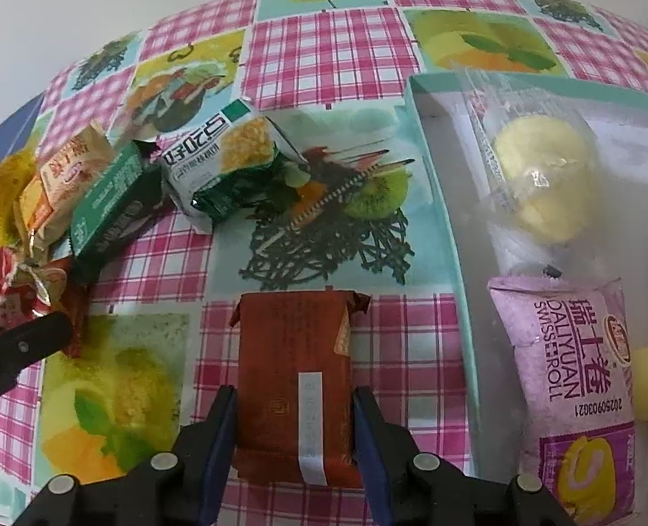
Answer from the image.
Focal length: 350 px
Query: How far away from the viewer does the brown-red packet seen at (x=296, y=386) sit? Round it. Answer unknown if you can't see it.
Result: 4 in
Query: what is distance of the teal box seen at (x=445, y=219) to the camera
Round it. Answer unknown if you can't see it.
Result: 5 in
Query: Judging by depth only, is point (x=490, y=313) nearer to the viewer than the chequered tablecloth seen at (x=330, y=47)? True or false? Answer unknown if you can't see it.
Result: true
Query: Locate a purple Swiss roll packet and estimate the distance from the camera (inches). Answer unknown if you can't see it.
Result: (x=571, y=368), 3 in
